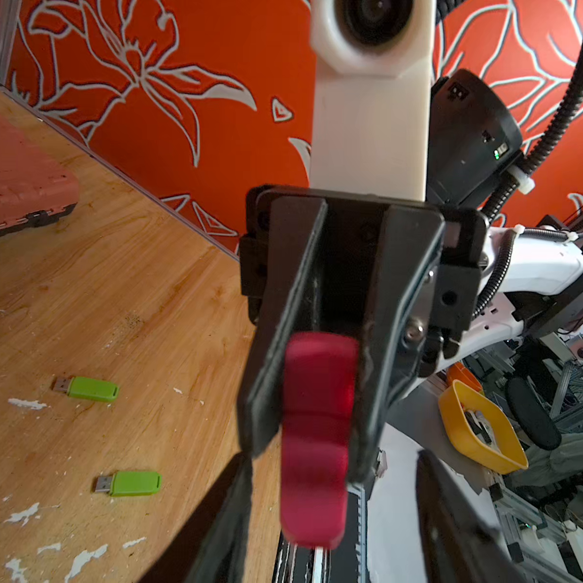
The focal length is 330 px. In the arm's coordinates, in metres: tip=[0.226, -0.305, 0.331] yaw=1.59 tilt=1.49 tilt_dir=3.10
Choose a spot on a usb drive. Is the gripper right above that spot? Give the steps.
Usb drive: at (81, 387)
Where the gripper would land: (334, 466)
Gap right in the image ≈ -0.107 m
Gap up in the image ≈ 0.177 m
Image right, in the arm's axes = (cos(yaw), sin(yaw)) = (cos(1.59), sin(1.59)) = (-0.019, 1.000)
Image up, in the arm's axes = (-sin(yaw), cos(yaw)) = (-1.000, -0.019)
Move = gap right × image right + gap up × image up = -0.107 × (-0.019, 1.000) + 0.177 × (-1.000, -0.019) = (-0.175, -0.110) m
Target = tip + move = (0.226, -0.305) + (-0.175, -0.110) = (0.051, -0.415) m
Distance to move = √((-0.175)² + (-0.110)²) = 0.207 m
Lined up (within 0.02 m)? 0.207 ≥ 0.02, so no
